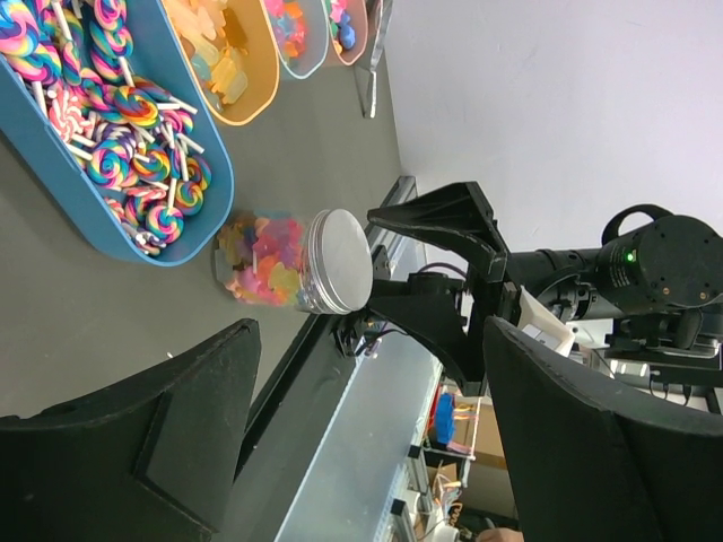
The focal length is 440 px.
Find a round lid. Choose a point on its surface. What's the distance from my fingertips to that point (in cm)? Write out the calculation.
Where the fingertips would meet: at (370, 328), depth ≈ 14.9 cm
Round lid: at (345, 256), depth ≈ 35.6 cm
Forward = object depth − fingertip depth = 35.6 − 14.9 = 20.7 cm
Right of the fingertips ≈ -1.9 cm
Down from the fingertips ≈ -3.1 cm
Straight-line distance = √(forward² + right² + down²) = √(20.7² + (-1.9)² + (-3.1)²) = 21.0 cm
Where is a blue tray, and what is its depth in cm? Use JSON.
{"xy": [156, 59], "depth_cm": 27.0}
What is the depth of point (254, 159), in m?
0.406
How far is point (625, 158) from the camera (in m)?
0.705
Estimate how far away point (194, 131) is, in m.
0.299
